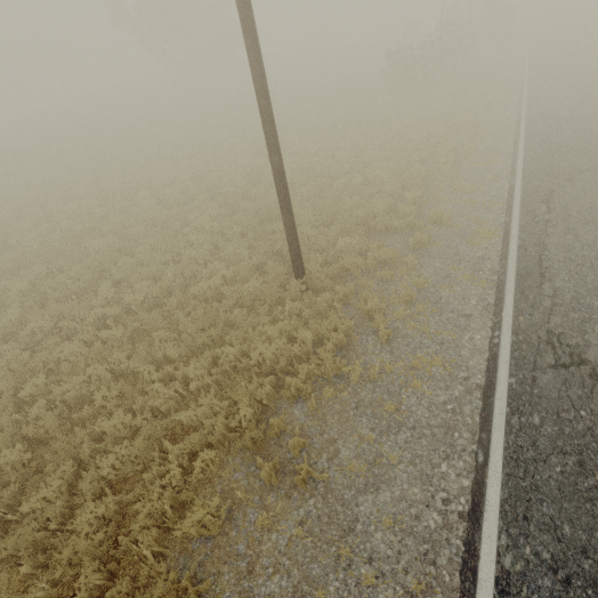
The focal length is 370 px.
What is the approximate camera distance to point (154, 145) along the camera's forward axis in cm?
2200

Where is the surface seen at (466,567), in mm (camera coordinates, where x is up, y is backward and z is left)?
(-3225, -4338, -2012)

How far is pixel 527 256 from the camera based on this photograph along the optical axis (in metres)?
8.54

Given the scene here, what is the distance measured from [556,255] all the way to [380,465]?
260 inches

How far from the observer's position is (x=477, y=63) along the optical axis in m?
28.0

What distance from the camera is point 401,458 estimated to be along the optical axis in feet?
18.2

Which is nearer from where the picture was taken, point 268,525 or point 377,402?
point 268,525

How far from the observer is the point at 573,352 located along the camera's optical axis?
6.23 meters

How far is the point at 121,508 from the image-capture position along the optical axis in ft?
19.4

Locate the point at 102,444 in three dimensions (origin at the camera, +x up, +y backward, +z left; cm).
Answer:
(-257, -661, 346)

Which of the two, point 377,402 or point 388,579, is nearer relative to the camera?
point 388,579

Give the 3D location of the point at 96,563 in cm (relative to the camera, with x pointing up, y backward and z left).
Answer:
(-358, -509, 274)

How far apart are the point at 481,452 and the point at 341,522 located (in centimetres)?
227

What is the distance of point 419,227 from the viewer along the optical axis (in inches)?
414

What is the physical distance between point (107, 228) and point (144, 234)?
1411 mm

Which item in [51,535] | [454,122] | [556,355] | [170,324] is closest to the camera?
[51,535]

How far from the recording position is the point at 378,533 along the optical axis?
4840 mm

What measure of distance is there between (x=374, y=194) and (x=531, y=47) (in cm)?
2980

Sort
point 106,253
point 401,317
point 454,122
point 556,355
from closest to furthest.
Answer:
point 556,355
point 401,317
point 106,253
point 454,122

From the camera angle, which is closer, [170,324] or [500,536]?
[500,536]

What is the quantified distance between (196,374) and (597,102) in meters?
20.9
